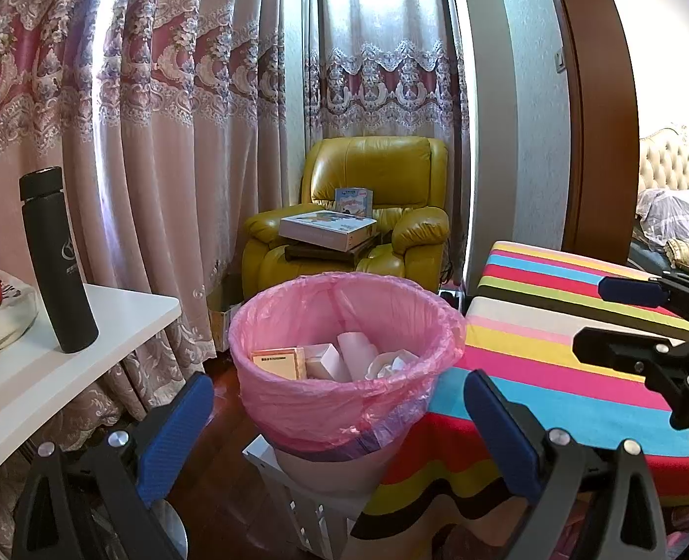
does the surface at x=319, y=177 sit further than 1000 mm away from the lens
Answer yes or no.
Yes
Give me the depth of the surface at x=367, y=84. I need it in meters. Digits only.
1.719
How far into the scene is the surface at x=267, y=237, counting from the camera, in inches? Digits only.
50.3
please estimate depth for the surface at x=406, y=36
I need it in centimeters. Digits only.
147.0
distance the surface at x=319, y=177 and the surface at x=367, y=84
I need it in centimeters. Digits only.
75.5
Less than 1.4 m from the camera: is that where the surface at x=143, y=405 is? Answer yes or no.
Yes
